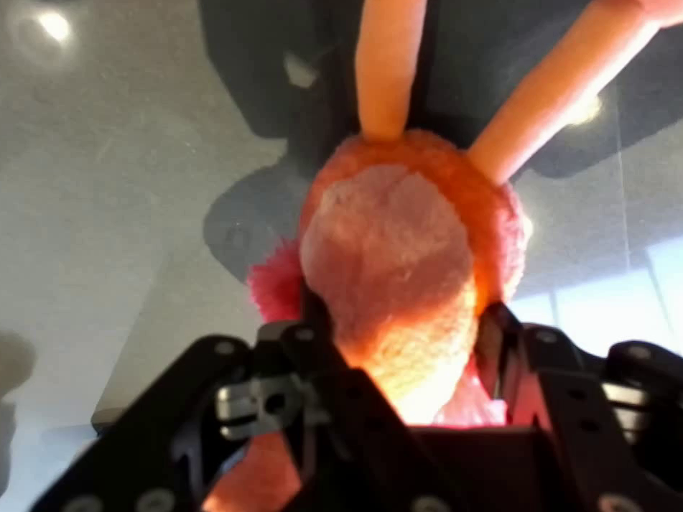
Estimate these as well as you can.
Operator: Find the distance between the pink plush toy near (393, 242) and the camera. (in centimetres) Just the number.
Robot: 15
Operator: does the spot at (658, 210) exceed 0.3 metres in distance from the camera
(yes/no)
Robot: no
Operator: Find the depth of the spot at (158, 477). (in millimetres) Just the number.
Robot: 81
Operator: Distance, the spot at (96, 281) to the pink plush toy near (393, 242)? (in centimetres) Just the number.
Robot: 20
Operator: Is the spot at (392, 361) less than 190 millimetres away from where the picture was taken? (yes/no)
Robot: yes
